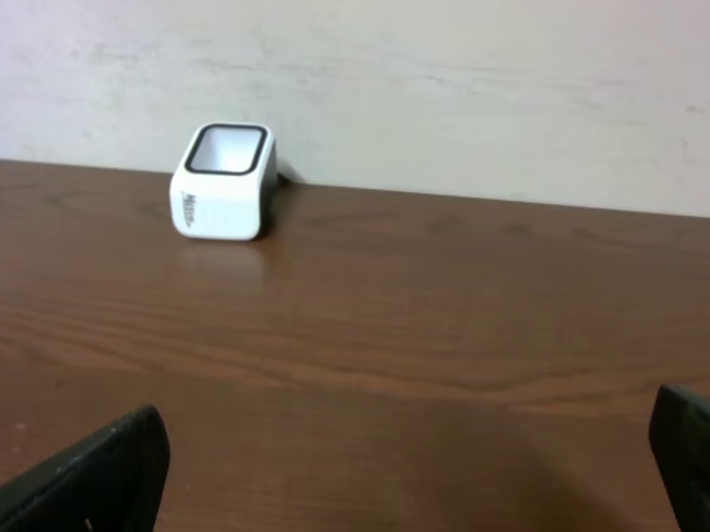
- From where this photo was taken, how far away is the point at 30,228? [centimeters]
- Around 51.6 centimeters.
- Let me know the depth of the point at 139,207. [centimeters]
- Around 56.2 centimeters.
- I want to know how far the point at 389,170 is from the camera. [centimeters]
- Around 60.7 centimeters.
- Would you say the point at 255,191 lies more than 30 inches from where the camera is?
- No.
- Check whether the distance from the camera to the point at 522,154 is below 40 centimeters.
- No.
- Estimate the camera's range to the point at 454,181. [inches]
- Around 23.6 inches.
